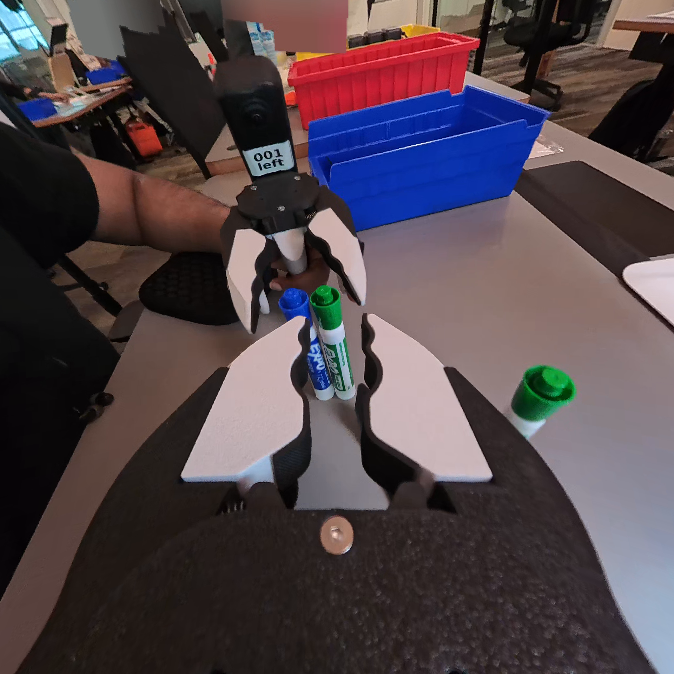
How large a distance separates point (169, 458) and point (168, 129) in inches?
206.49

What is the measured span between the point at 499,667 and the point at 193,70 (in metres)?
1.49

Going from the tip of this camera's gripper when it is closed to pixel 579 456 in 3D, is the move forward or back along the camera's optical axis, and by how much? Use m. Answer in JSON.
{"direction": "forward", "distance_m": 0.056}

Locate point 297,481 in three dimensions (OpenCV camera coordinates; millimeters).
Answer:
(-30, 110, 216)

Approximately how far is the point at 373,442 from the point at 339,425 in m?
0.18

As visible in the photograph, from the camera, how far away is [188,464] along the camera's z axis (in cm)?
6.5

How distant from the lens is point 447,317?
0.30m

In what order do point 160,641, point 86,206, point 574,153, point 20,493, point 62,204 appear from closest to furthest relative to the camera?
point 160,641, point 20,493, point 62,204, point 86,206, point 574,153

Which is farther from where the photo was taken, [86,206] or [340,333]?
[86,206]

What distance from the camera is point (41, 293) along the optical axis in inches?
10.67

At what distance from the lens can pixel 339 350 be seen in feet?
0.66

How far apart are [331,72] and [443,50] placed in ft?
0.79

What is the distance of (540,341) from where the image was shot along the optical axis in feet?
0.86

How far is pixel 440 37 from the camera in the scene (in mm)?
743

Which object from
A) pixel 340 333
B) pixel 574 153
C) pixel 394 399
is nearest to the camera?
pixel 394 399

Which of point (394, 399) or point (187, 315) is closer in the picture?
point (394, 399)

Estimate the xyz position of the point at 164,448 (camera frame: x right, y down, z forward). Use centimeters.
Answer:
(-4.2, 2.7, 6.8)

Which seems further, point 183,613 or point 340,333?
point 340,333

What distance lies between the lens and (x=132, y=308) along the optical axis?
520 millimetres

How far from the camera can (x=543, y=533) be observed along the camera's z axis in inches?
2.10

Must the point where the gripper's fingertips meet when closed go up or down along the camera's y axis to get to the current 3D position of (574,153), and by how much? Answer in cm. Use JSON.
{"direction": "up", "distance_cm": 30.9}

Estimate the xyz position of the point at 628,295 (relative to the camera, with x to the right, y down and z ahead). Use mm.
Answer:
(291, -42, 282)

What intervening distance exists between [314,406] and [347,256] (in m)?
0.13

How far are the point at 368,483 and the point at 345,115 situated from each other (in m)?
0.55

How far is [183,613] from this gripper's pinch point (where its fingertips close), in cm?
11.6

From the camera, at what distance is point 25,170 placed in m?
0.29

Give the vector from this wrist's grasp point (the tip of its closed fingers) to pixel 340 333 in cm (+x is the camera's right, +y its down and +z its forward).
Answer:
(0.2, 0.6, 4.2)
